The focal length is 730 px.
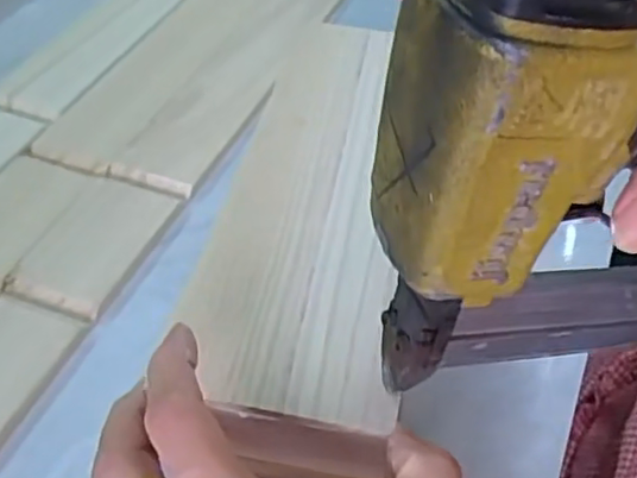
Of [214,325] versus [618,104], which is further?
[214,325]

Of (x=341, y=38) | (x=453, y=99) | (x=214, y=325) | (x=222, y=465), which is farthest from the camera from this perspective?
(x=341, y=38)

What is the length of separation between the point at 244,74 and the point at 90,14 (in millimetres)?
160

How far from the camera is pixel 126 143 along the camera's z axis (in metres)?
0.471

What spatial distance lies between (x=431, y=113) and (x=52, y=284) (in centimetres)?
27.1

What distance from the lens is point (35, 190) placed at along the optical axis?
1.472 feet

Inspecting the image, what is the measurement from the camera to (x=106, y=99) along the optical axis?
50.4 cm

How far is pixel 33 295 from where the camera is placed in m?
0.393

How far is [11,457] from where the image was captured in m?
0.335

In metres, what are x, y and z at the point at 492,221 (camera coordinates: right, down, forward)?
(0.050, -0.005, 0.207)

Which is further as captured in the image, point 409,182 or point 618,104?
point 409,182

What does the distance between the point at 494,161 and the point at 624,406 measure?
0.280 metres

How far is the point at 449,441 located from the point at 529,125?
0.643 ft

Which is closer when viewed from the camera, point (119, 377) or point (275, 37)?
point (119, 377)

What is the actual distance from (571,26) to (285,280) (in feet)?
0.612

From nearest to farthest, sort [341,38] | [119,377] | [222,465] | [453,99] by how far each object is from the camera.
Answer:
1. [453,99]
2. [222,465]
3. [119,377]
4. [341,38]

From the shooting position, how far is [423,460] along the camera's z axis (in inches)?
9.99

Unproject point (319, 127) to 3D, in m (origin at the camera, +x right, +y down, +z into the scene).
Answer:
(0.000, -0.061, 0.406)

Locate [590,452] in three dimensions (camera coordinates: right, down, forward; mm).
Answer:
(156, 122, 413)

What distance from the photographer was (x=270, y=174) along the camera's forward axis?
0.382 metres

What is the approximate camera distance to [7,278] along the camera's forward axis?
0.399m

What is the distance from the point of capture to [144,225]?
431mm

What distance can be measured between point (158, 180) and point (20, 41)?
21.5 cm
